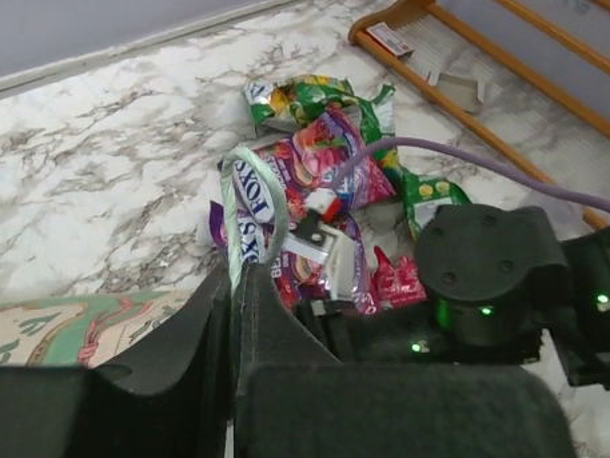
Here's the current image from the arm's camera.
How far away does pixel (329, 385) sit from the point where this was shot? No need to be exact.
0.03m
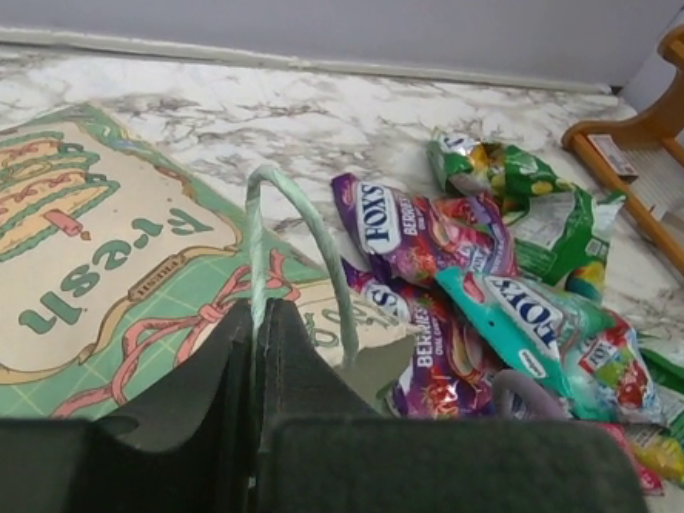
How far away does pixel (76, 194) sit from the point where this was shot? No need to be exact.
0.26m
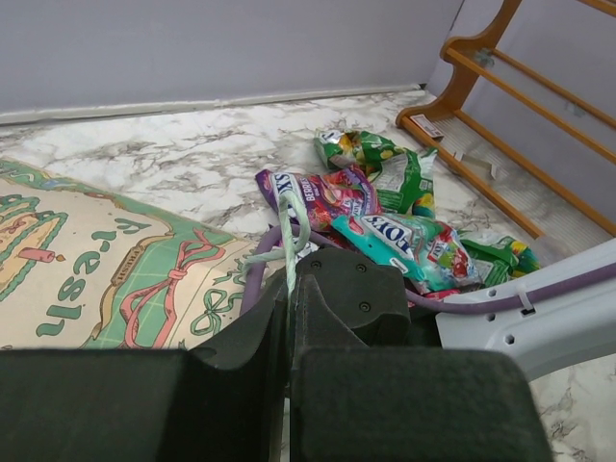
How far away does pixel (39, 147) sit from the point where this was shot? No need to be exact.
0.49m
